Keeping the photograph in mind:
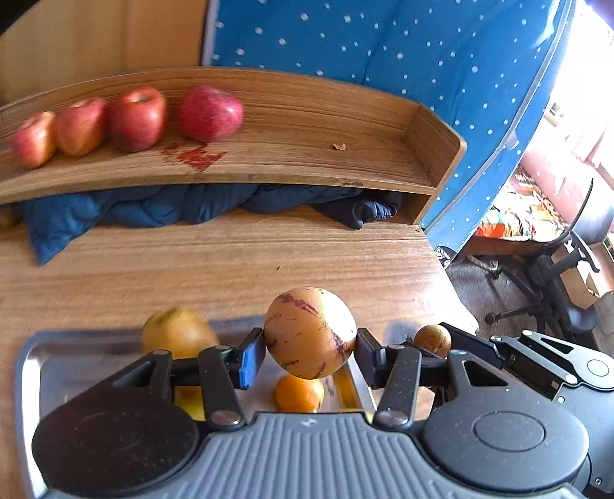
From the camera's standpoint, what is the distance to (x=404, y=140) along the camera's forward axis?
367 millimetres

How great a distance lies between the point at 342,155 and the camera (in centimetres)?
30.5

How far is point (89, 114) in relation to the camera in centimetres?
18.6

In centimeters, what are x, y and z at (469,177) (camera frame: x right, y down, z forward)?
(26.0, -14.2, 39.3)

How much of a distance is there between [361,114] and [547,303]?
5.119ft

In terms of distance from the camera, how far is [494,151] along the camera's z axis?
340 millimetres

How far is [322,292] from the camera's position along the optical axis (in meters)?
0.140

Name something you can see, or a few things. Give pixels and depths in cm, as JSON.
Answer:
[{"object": "shelf", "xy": [307, 169], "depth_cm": 27.4}, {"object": "purple-streaked yellow melon", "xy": [310, 333], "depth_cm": 12.5}]

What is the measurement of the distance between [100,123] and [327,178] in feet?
0.804

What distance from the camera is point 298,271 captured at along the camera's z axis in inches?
11.07

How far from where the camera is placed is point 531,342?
0.140 m

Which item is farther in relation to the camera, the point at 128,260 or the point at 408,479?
the point at 128,260

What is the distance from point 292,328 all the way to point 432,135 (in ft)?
1.036

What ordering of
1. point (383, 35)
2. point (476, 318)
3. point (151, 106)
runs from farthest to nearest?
point (476, 318) > point (383, 35) > point (151, 106)

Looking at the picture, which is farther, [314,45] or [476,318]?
[476,318]

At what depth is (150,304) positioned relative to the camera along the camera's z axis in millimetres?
222

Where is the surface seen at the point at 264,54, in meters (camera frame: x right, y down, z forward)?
(-0.049, -0.230, 0.247)

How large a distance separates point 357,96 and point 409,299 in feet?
0.822
